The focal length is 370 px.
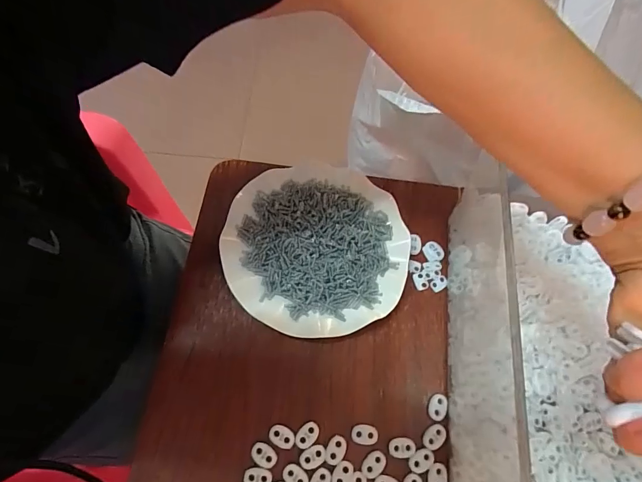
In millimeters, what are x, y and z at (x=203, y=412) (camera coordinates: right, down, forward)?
(-103, 151, 318)

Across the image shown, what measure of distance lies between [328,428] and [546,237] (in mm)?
287

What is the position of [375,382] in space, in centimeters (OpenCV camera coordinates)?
(5.0, 13.3, 34.2)

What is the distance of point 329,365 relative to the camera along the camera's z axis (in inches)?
13.58

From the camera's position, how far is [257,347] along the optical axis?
13.71 inches

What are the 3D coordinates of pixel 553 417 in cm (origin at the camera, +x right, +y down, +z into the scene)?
(20.5, 15.6, 32.4)

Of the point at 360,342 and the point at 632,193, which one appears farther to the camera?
the point at 360,342

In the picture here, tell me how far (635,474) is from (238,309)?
37.2cm

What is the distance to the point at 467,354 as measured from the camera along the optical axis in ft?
1.045

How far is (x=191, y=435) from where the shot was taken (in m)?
0.310

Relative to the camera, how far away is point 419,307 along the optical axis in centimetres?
37.2

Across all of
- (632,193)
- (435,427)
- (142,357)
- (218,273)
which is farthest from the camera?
(142,357)

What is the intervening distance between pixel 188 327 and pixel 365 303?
0.172 metres

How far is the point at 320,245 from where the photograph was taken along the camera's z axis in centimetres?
37.3

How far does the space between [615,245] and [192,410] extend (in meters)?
0.324

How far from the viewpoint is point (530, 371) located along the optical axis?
1.065 feet

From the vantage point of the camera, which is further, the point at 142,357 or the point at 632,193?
the point at 142,357

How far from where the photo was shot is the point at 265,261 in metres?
0.366

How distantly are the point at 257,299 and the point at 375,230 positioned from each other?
13.8 centimetres

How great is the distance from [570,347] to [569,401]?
48 millimetres

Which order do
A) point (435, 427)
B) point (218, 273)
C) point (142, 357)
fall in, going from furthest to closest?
point (142, 357) → point (218, 273) → point (435, 427)

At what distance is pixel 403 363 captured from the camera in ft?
1.153

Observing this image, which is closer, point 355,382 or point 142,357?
point 355,382
